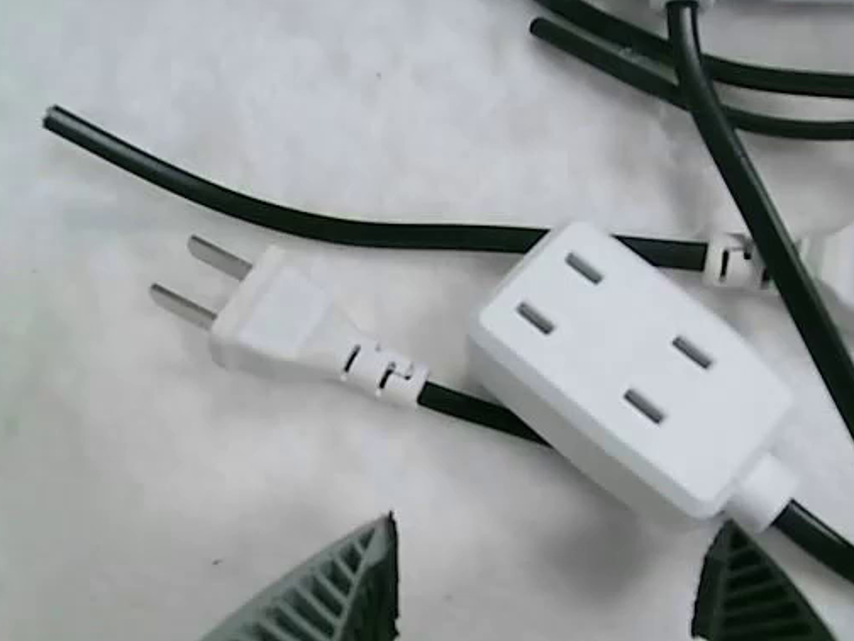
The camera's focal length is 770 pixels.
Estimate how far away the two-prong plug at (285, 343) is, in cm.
13.5
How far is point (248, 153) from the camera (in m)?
0.142
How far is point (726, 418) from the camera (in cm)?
10.9
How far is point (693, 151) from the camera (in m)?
0.132
